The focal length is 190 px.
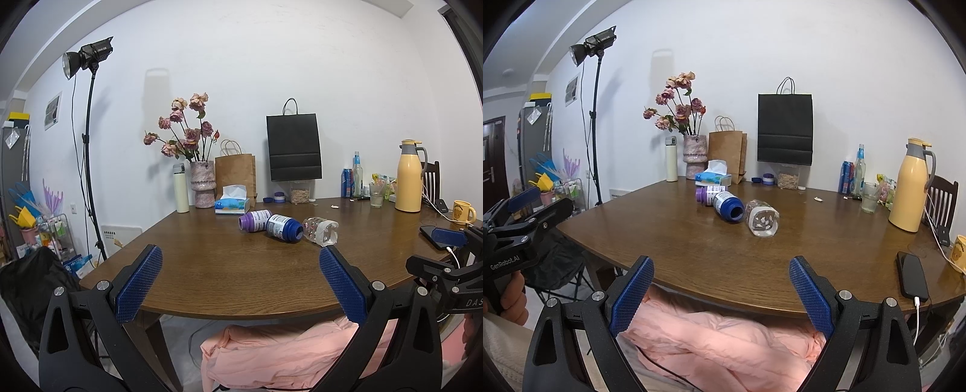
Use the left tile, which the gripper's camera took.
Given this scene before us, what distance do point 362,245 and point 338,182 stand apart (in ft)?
2.182

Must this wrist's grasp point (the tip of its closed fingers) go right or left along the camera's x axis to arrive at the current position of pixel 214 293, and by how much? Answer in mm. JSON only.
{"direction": "left", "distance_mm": 43}

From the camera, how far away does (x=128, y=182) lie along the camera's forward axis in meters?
1.054

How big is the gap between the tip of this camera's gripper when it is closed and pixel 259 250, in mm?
341

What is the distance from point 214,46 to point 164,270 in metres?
1.190

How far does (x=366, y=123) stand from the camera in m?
0.889

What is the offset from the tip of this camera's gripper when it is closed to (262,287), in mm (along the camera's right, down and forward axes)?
(41, 135, 168)

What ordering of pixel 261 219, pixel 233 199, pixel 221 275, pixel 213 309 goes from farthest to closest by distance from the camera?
pixel 233 199 → pixel 261 219 → pixel 221 275 → pixel 213 309

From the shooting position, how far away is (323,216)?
66.2cm

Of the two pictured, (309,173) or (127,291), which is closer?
(127,291)

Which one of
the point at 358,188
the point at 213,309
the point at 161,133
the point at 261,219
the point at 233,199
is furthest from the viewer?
the point at 161,133

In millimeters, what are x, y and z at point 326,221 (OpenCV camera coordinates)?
(220, 75, 431)

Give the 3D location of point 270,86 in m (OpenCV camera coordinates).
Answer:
(0.169, -0.589, 0.905)

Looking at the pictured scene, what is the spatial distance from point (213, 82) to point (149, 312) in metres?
1.074

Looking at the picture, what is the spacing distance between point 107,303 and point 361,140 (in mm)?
1218

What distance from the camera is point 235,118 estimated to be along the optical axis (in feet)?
3.120

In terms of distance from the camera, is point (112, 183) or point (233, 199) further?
point (112, 183)

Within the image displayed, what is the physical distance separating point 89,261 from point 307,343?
1.722m

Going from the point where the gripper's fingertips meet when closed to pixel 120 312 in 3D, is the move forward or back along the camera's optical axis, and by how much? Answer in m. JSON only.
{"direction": "back", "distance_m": 0.075}

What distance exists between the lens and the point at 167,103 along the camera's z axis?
95.8cm

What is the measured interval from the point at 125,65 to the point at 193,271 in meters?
1.425

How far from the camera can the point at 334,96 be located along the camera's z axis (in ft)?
2.894

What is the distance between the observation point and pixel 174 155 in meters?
0.829

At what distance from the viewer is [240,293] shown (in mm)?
285

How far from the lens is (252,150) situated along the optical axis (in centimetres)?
97.6

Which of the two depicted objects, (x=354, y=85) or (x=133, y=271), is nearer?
(x=133, y=271)

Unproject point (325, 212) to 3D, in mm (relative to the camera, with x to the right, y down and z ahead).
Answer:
(359, 85, 715)
